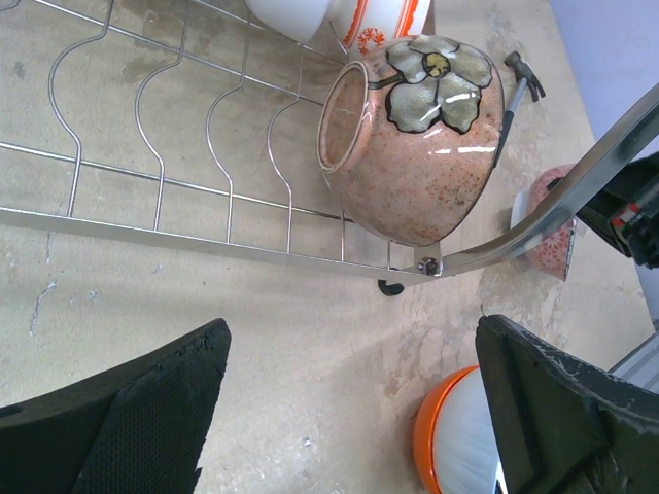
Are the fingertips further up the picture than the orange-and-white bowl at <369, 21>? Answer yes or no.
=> No.
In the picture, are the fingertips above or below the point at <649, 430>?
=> In the picture, the fingertips are above the point at <649, 430>.
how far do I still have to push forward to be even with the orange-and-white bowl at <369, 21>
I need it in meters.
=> 0.223 meters in the pointing direction.
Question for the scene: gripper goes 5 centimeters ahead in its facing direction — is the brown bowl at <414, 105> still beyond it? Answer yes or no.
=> Yes
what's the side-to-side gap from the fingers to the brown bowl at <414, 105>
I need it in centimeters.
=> It comes to 2.3 centimeters to the right.
